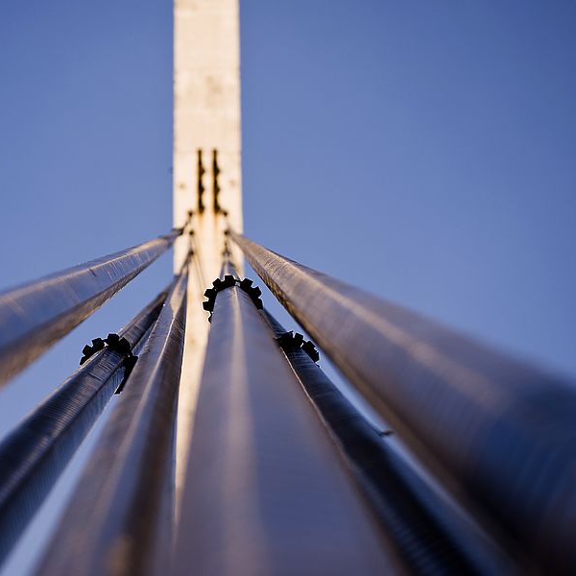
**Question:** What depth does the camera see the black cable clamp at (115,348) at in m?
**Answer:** Approx. 4.89 metres.

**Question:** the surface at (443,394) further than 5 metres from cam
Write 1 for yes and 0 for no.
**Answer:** 0

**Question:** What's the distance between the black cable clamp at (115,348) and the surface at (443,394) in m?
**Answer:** Approx. 2.32 metres.

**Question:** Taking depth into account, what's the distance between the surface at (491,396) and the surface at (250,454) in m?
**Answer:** Approx. 0.67 metres.

